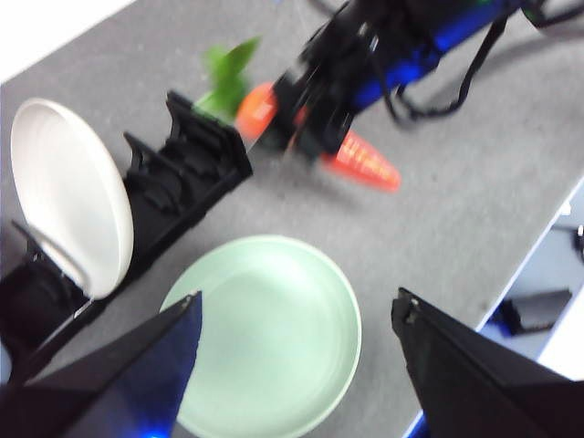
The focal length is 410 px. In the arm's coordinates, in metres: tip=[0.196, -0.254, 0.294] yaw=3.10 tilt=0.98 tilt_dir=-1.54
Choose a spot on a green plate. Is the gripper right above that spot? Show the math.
Green plate: at (269, 333)
Where the gripper would land: (335, 437)
Gap right in the picture ≈ -0.059 m
Gap up in the picture ≈ 0.092 m
Picture right, in the arm's axes = (cos(yaw), sin(yaw)) = (cos(3.10), sin(3.10)) = (-0.999, 0.042)
Picture up, in the arm's axes = (-sin(yaw), cos(yaw)) = (-0.042, -0.999)
Move = gap right · picture right + gap up · picture up = -0.059 · (-0.999, 0.042) + 0.092 · (-0.042, -0.999) = (0.055, -0.094) m
Goal = tip + move = (0.196, -0.254) + (0.055, -0.094) = (0.251, -0.348) m
Length of the move = √(0.055² + (-0.094)²) = 0.109 m
Lined up (within 0.02 m)? 0.109 ≥ 0.02, so no
